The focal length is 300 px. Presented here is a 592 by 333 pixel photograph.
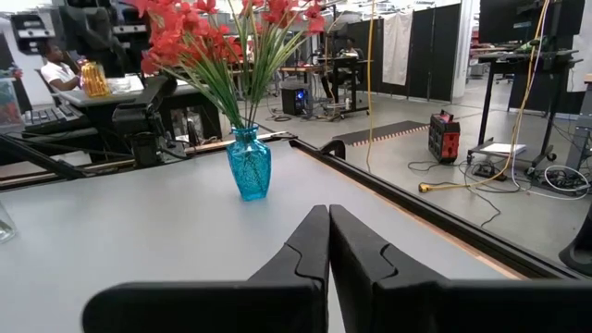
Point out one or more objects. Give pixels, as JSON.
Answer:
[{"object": "blue glass vase", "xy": [250, 164]}]

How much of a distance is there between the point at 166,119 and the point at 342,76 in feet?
16.829

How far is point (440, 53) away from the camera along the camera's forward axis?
226.78 inches

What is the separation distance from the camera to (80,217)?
19.93 inches

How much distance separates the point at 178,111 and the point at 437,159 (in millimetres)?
3147

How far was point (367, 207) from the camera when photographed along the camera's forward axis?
49.2 cm

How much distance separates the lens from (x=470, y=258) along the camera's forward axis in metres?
0.359

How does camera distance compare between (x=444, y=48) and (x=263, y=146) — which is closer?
(x=263, y=146)

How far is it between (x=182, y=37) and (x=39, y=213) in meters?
0.409

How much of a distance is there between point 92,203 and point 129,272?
0.881 feet

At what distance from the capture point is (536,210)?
2343 millimetres

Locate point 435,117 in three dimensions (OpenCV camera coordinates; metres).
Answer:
(1.673, -0.628, 3.711)

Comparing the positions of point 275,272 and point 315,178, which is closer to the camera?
point 275,272

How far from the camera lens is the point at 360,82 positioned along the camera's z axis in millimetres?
6092

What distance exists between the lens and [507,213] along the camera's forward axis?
2.330 meters

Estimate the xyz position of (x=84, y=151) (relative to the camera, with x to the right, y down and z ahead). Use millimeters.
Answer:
(-651, -52, 896)

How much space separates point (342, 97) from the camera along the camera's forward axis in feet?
20.069

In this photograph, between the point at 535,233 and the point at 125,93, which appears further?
the point at 535,233
